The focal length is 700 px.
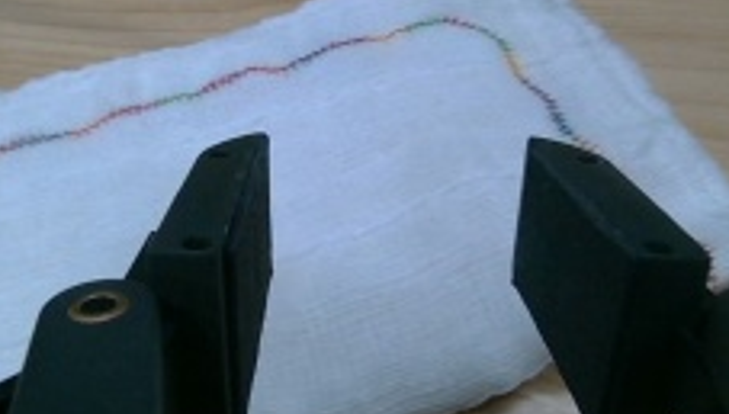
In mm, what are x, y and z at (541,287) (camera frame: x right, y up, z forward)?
(24, -11, 98)

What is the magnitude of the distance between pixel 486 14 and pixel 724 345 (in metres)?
0.168

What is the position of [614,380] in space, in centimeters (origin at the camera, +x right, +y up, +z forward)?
(2.8, -1.9, 7.9)

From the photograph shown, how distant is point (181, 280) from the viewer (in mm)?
73

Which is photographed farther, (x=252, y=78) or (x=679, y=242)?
(x=252, y=78)

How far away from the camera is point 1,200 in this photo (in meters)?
0.178

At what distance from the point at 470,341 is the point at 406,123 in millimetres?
67

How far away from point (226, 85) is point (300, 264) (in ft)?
0.241

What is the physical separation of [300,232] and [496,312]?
0.160 ft

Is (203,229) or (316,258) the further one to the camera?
(316,258)

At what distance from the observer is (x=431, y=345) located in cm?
14.8

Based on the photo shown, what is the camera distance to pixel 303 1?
245 mm

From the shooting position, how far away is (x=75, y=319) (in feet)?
0.221

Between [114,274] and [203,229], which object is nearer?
[203,229]

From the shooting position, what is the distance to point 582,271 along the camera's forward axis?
8.4 centimetres

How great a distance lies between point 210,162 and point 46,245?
0.301ft

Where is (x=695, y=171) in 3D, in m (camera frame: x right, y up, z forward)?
(0.081, 0.009, 0.174)

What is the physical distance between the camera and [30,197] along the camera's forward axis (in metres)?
0.178

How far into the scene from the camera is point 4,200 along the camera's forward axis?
0.178 metres

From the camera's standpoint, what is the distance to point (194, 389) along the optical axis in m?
0.078

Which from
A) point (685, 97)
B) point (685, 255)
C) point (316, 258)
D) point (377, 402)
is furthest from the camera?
point (685, 97)

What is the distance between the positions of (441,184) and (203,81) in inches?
3.27

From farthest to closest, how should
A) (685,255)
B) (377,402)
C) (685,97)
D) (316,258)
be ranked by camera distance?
1. (685,97)
2. (316,258)
3. (377,402)
4. (685,255)
